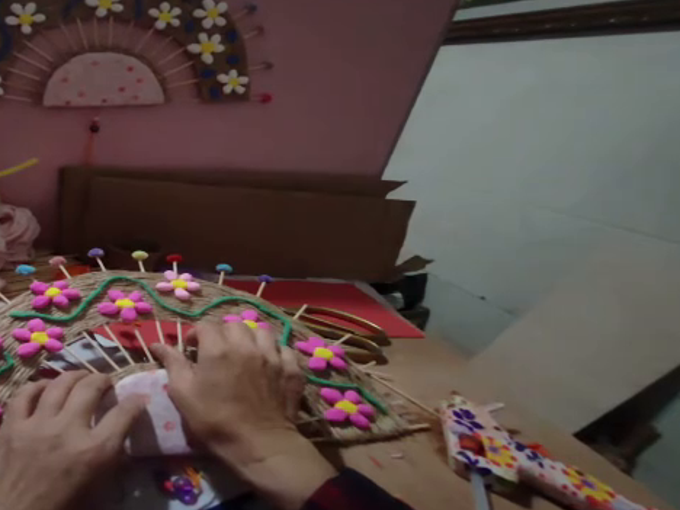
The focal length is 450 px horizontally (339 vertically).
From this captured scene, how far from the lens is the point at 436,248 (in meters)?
1.942

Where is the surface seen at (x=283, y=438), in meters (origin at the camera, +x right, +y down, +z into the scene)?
(-0.034, 0.147, 0.304)

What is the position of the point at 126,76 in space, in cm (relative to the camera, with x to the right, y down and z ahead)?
(-22.2, -27.6, 46.8)

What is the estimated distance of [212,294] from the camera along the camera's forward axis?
0.441 metres

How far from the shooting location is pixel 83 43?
16.74 inches

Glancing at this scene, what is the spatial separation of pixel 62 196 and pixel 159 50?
267mm

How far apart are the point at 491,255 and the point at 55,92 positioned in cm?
162.4

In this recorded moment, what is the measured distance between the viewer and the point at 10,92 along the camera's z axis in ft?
1.337

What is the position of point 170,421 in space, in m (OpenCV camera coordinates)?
(-0.115, 0.163, 0.329)

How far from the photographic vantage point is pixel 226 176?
639 millimetres

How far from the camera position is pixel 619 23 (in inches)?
56.04

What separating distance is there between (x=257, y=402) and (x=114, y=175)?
16.42 inches

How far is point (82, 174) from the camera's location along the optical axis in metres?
0.514

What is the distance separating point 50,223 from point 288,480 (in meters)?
0.468

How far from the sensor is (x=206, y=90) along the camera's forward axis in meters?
0.544

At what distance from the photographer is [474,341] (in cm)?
184.9
